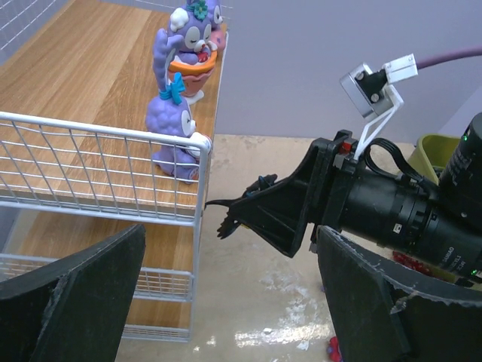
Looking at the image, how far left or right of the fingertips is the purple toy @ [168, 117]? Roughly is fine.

Left: 4 centimeters

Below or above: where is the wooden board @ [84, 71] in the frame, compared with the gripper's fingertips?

Above

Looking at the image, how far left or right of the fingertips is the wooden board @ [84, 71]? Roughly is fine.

Left: 14 centimeters

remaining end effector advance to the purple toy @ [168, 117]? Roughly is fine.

6 centimeters

